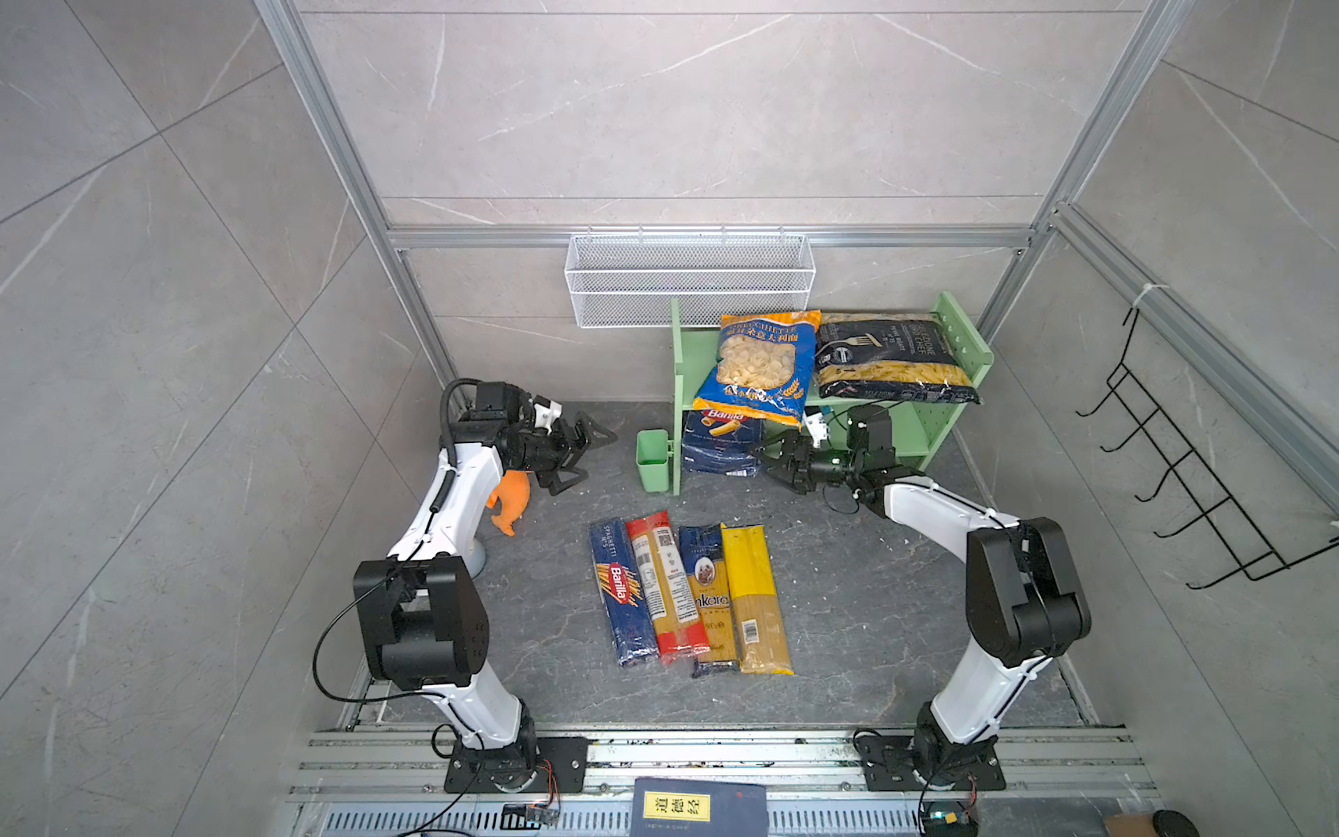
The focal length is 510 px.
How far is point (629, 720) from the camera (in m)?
0.796
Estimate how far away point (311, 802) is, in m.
0.724
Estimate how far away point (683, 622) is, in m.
0.860
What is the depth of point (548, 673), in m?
0.835
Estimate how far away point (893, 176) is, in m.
0.864
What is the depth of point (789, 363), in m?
0.837
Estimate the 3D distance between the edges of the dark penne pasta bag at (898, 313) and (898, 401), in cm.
18.3
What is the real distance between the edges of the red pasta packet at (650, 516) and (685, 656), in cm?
26.4
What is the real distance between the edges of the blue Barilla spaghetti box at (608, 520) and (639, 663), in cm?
26.9
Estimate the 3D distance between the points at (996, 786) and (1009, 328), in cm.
83.3
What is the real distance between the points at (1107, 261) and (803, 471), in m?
0.563
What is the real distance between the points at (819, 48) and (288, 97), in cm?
76.5
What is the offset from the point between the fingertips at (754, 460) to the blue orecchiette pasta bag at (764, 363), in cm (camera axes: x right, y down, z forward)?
0.7, -15.9, -5.9
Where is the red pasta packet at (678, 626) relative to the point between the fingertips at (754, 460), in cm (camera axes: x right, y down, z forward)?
-13.3, 27.8, -2.8
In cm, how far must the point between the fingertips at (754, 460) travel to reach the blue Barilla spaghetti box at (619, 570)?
31.1
